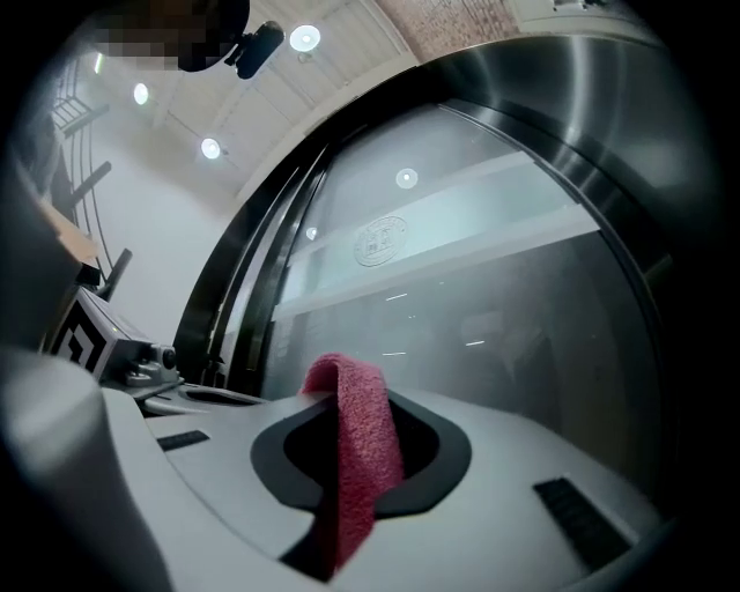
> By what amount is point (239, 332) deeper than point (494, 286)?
Roughly 161 mm.
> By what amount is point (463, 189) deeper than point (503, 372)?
Roughly 127 mm.
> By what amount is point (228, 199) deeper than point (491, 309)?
Roughly 3484 mm.
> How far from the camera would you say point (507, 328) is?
Roughly 160 mm.
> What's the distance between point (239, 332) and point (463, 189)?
Roughly 560 mm.
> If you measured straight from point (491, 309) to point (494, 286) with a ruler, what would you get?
Roughly 30 mm.
